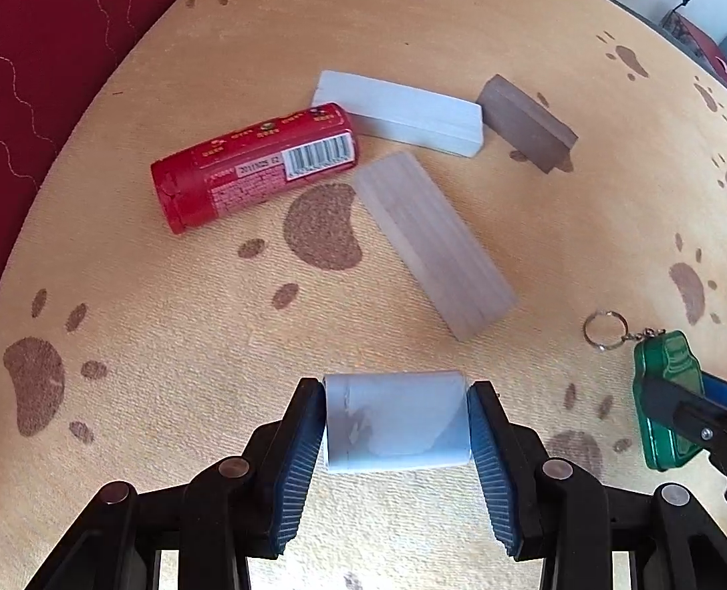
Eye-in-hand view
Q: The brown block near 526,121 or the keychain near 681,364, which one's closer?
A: The keychain
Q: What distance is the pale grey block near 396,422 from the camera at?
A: 11.4 centimetres
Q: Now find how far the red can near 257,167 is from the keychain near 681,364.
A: 21.1 centimetres
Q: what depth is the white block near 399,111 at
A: 19.4 centimetres
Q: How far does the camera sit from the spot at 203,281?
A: 16.8 centimetres
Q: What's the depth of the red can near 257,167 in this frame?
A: 16.0 centimetres
